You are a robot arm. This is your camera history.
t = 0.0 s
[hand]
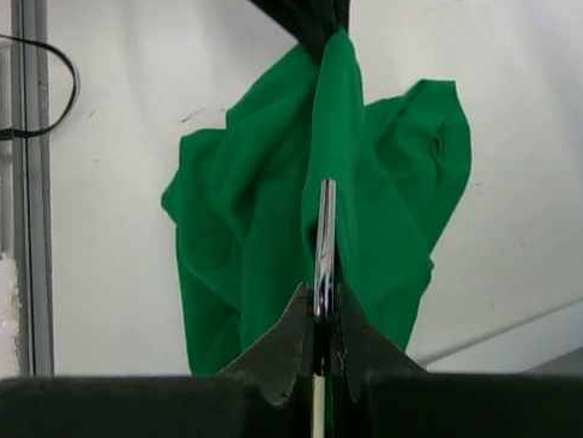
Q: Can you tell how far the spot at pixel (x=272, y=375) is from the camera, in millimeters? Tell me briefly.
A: 79 millimetres or so.
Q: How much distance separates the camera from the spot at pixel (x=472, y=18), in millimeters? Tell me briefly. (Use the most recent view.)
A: Roughly 436 millimetres from the viewpoint.
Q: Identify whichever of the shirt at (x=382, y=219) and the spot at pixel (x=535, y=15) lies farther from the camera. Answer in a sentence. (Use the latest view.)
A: It would be the spot at pixel (x=535, y=15).
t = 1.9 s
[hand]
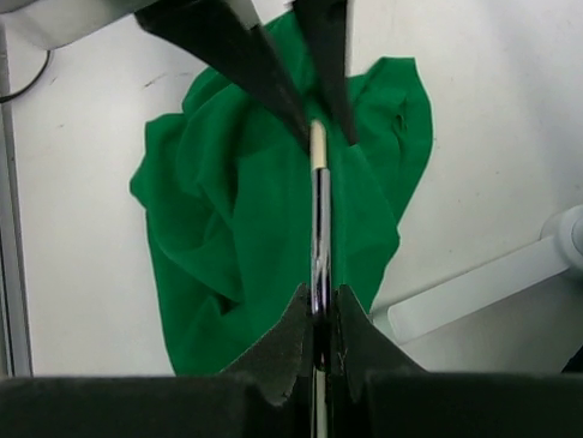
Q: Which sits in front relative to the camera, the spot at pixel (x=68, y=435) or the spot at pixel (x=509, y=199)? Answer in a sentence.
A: It's the spot at pixel (x=68, y=435).
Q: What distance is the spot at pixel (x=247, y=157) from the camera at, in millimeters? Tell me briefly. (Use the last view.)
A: 292 millimetres, roughly.
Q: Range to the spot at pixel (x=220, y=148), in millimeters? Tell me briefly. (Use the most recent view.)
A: Somewhere near 298 millimetres.
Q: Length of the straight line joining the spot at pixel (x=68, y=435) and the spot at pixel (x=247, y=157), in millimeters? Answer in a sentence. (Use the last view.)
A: I get 264 millimetres.
